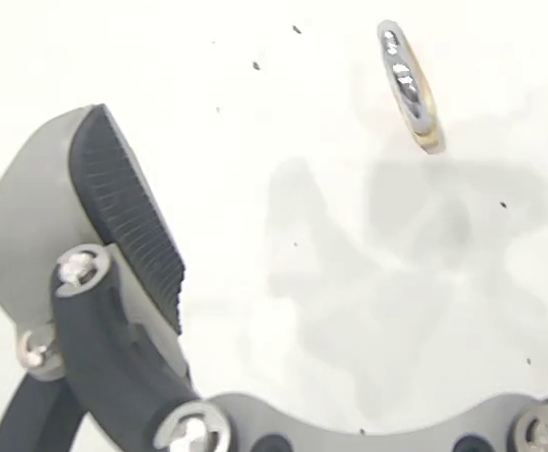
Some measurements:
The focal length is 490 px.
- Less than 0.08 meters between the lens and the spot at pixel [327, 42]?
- no
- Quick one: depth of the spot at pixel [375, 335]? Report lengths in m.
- 0.211 meters or so.
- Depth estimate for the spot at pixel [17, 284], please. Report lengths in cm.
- Around 8.4 centimeters.
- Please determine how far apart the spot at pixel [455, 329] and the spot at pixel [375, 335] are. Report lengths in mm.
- They're about 33 millimeters apart.
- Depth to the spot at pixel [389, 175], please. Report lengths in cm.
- About 19.8 centimeters.
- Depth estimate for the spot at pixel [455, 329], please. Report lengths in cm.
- Depth: 19.9 centimeters.
